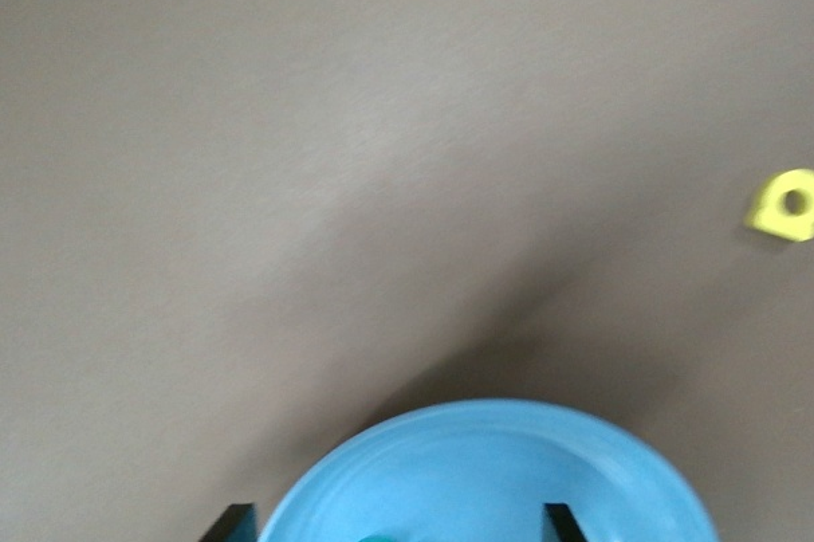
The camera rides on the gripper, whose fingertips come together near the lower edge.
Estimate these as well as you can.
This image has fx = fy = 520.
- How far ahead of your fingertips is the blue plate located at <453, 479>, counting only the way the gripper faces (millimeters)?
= 54
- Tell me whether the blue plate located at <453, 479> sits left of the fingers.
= no
